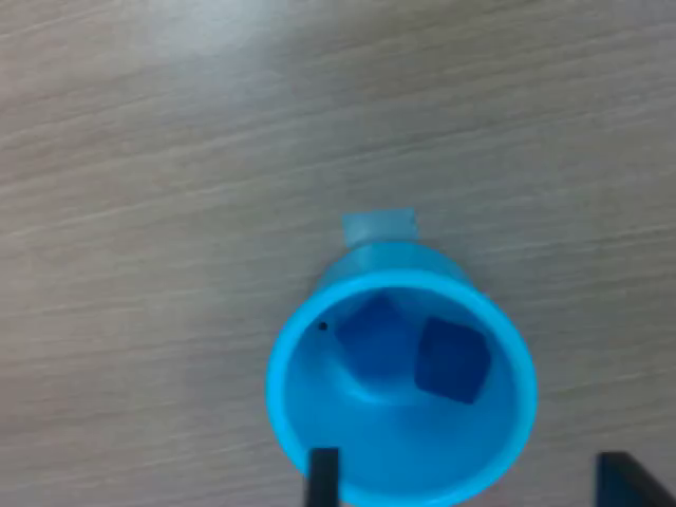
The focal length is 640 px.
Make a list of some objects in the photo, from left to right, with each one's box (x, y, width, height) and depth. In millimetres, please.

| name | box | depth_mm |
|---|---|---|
| blue plastic cup | [266, 242, 271, 265] | 285 |
| blue cube | [415, 318, 76, 87] | 278 |

